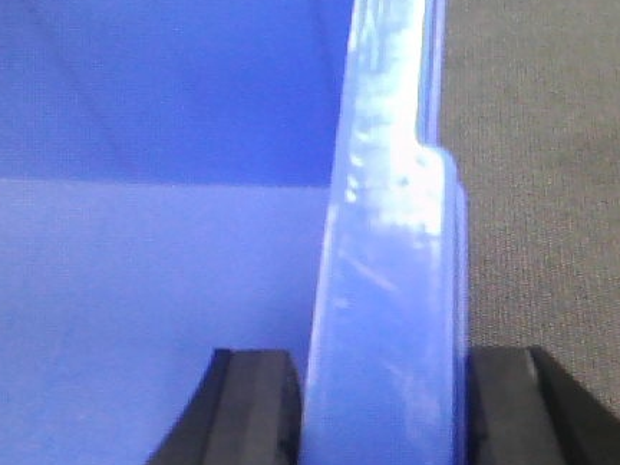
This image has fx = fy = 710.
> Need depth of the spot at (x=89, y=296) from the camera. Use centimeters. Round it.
33 cm
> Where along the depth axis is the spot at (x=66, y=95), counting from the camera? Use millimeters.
303 mm
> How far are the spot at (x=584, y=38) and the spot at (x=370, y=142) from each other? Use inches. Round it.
14 in
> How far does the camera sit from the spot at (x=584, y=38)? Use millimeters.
416 mm
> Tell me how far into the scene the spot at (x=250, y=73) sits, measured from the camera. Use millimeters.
281 mm
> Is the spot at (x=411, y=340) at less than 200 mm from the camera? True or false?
true
